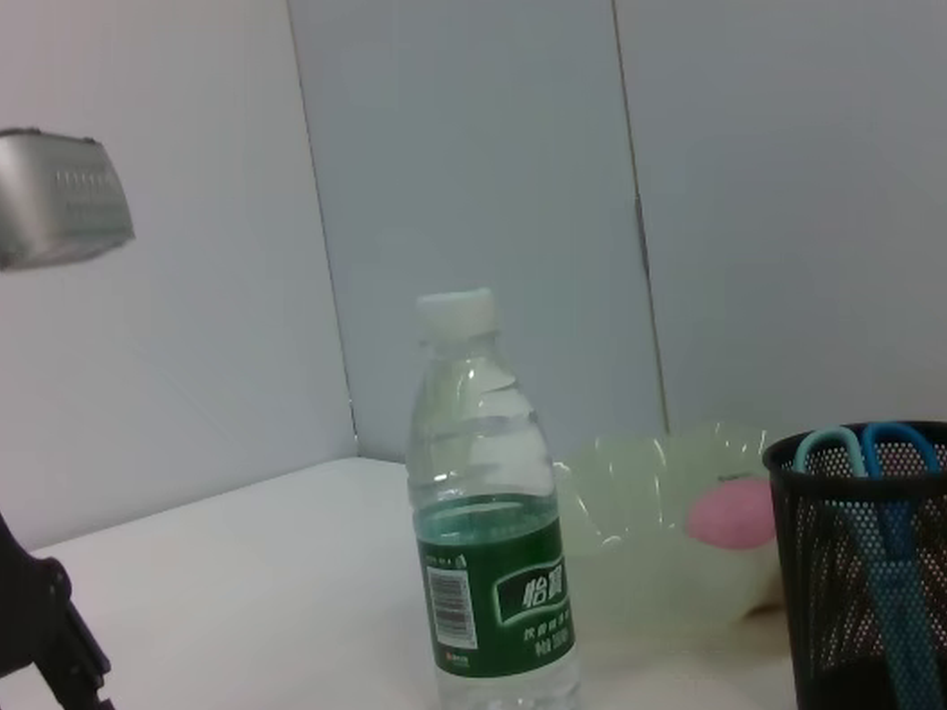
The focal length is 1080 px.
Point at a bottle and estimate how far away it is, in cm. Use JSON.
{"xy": [481, 479], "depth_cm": 42.1}
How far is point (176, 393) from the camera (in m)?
0.907
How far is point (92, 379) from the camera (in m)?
0.862
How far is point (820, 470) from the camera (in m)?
0.435
